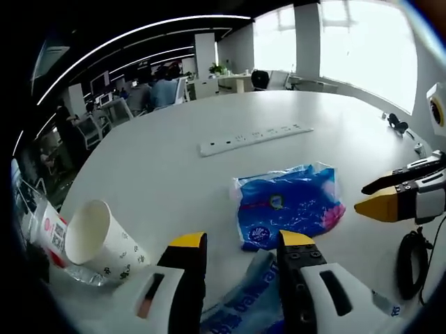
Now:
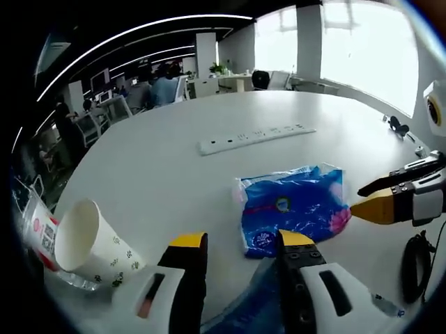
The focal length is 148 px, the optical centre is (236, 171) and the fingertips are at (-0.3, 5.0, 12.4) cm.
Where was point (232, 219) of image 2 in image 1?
[229, 216]
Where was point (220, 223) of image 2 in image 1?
[218, 220]
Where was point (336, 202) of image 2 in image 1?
[328, 199]
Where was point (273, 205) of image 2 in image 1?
[267, 202]
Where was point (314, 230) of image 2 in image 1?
[307, 225]
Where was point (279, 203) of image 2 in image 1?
[273, 200]
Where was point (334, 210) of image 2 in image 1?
[326, 207]
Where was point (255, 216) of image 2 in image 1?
[250, 212]
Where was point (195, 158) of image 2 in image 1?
[195, 160]
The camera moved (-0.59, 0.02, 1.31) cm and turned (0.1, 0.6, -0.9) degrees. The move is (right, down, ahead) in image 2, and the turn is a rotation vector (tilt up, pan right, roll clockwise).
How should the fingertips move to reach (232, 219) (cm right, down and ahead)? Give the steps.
In image 1: (229, 216)
Lens distortion: small
With the camera's turn undone = (229, 216) rotated by (-0.1, -0.6, 0.9) degrees = (227, 216)
Parallax in x = 227 - 232 = -5 px, too small to triangulate
Estimated depth ≈ 15.8 cm
Right of the camera ≈ -0.5 cm
Down from the camera ≈ 5.4 cm
From the fingertips = (right, down, depth) - fingertips = (-0.5, 5.4, 15.8) - (-0.3, 5.0, 12.4) = (-0.2, 0.4, 3.4) cm
Between the fingers? no
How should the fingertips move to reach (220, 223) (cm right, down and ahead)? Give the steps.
In image 1: (218, 220)
Lens distortion: small
With the camera's turn undone = (218, 220) rotated by (-0.1, -0.6, 0.9) degrees = (216, 220)
Parallax in x = 216 - 220 = -4 px, too small to triangulate
Estimated depth ≈ 15.4 cm
Right of the camera ≈ -1.8 cm
Down from the camera ≈ 5.7 cm
From the fingertips = (right, down, depth) - fingertips = (-1.8, 5.7, 15.4) - (-0.3, 5.0, 12.4) = (-1.5, 0.7, 3.0) cm
Between the fingers? no
